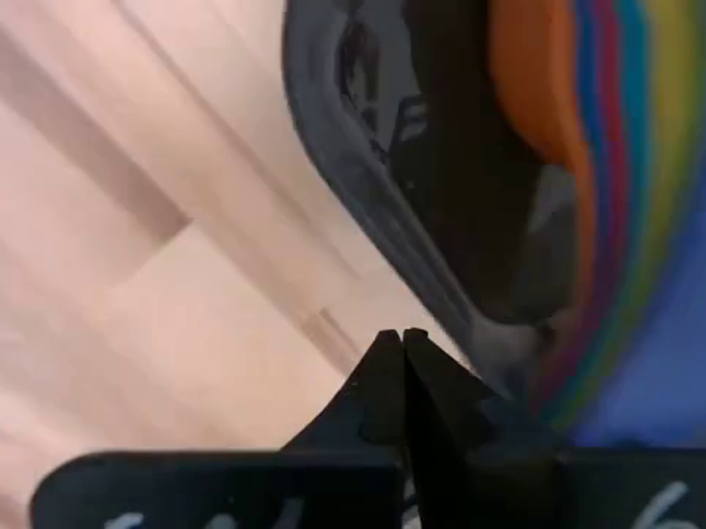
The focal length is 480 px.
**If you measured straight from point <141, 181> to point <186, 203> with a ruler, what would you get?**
About 0.5 in

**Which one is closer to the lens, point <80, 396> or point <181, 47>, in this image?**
Point <181, 47>

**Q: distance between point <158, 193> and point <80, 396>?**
About 3.1 in

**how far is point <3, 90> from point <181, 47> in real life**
About 1.8 in

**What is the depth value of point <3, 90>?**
About 4.9 in

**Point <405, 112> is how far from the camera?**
About 5.6 in

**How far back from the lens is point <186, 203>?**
About 5.6 in

